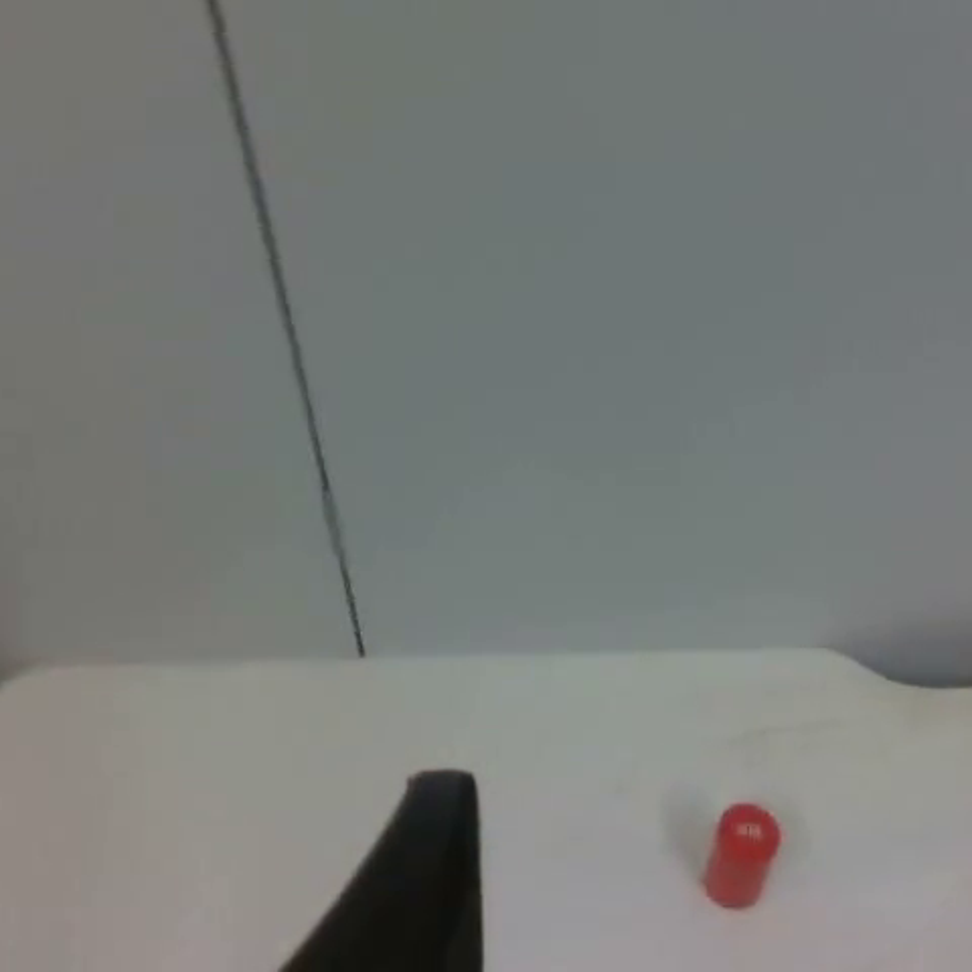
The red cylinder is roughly 27 mm across.
